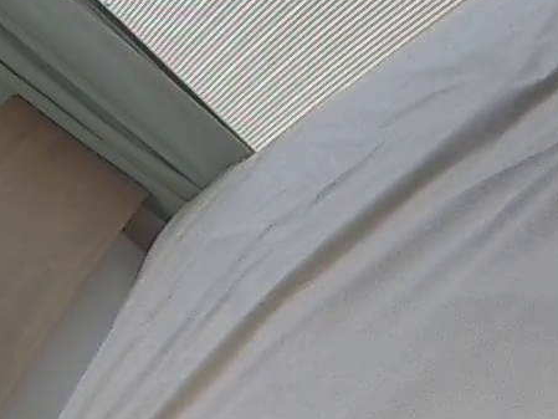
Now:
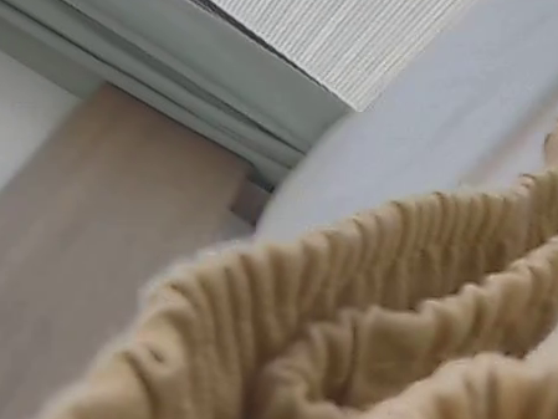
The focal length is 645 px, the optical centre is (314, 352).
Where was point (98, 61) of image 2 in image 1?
[11, 73]
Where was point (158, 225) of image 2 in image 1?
[50, 243]
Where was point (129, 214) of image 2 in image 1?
[24, 227]
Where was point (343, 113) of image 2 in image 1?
[241, 154]
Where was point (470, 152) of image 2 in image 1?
[340, 219]
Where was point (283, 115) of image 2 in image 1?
[184, 148]
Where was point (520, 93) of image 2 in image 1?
[392, 170]
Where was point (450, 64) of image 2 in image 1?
[341, 125]
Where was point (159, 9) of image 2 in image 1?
[77, 31]
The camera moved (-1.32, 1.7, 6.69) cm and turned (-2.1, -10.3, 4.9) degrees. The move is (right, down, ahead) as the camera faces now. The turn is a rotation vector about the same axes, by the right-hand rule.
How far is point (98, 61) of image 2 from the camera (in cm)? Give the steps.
Same point in image 1: (11, 73)
Lens distortion: too large to triangulate
Depth by eye ≈ 127.7 cm
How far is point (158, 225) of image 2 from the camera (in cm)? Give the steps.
Same point in image 1: (50, 243)
Lens distortion: too large to triangulate
Depth by eye ≈ 126.2 cm
